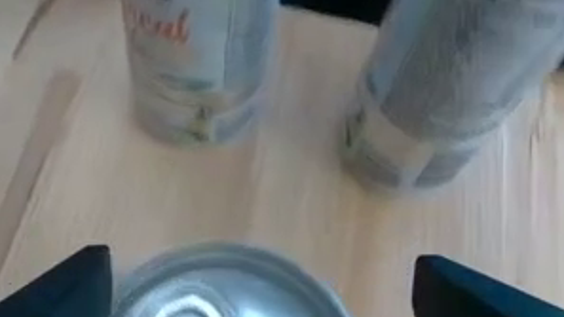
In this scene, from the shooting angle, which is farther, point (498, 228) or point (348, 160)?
point (498, 228)

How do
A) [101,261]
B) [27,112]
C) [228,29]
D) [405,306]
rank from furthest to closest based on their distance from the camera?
[27,112] → [405,306] → [228,29] → [101,261]

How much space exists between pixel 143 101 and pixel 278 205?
0.073 m

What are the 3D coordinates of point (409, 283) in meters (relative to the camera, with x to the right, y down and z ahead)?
(0.051, 0.051, 0.256)

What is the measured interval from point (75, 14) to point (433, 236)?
23.8 cm

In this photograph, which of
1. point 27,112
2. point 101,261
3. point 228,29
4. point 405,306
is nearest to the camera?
point 101,261

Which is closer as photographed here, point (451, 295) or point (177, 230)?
point (451, 295)

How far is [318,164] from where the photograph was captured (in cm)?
27.9

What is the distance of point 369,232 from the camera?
265 millimetres

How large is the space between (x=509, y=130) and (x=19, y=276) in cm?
26.7

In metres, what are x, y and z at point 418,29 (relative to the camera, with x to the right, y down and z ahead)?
(0.042, -0.040, 0.197)

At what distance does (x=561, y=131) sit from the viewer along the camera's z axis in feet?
1.182

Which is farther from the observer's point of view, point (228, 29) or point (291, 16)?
point (291, 16)

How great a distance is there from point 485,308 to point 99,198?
198 mm

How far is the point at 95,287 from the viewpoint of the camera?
8.8 cm

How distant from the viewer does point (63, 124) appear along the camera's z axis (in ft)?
1.045

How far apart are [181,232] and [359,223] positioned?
0.250ft

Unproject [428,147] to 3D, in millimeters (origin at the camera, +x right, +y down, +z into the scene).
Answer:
(53, -4, 234)

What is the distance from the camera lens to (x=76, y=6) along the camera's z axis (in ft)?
1.172

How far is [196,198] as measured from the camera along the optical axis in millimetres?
262

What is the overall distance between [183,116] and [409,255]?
0.110m

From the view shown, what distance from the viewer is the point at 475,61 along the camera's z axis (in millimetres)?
192

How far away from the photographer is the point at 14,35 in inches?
13.44
